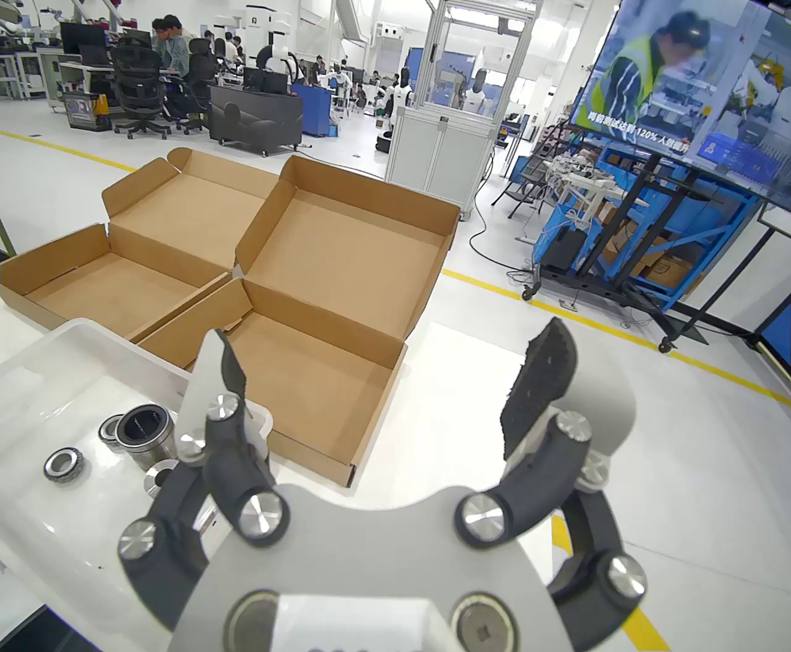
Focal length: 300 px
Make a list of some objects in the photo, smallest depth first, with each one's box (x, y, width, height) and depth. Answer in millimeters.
1. metal cylinder: [143, 459, 36, 39], 282 mm
2. metal cylinder: [116, 404, 61, 67], 316 mm
3. metal bearing ring: [98, 414, 25, 36], 338 mm
4. brown cardboard box: [141, 157, 318, 328], 510 mm
5. brown cardboard box: [0, 223, 231, 119], 536 mm
6. brown cardboard box: [103, 148, 175, 127], 611 mm
7. brown cardboard box: [644, 254, 49, 34], 1855 mm
8. brown cardboard box: [596, 201, 21, 25], 1934 mm
9. brown cardboard box: [602, 220, 65, 56], 1967 mm
10. black computer monitor: [122, 28, 30, 20], 2690 mm
11. black office chair: [110, 46, 61, 94], 2697 mm
12. black computer monitor: [243, 67, 44, 27], 2702 mm
13. black office chair: [165, 38, 51, 97], 3025 mm

